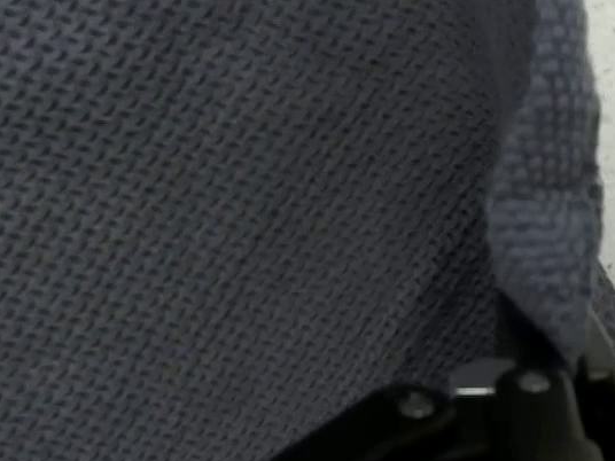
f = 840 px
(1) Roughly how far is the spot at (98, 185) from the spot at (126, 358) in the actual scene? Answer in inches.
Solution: 1.9 inches
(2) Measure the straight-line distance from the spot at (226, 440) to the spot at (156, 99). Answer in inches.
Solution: 3.9 inches
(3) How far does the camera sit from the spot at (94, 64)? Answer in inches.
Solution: 8.3 inches
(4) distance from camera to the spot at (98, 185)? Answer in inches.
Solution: 8.7 inches
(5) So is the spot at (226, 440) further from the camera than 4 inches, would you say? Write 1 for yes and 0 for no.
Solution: 1
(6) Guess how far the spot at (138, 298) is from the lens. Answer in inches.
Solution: 9.1 inches
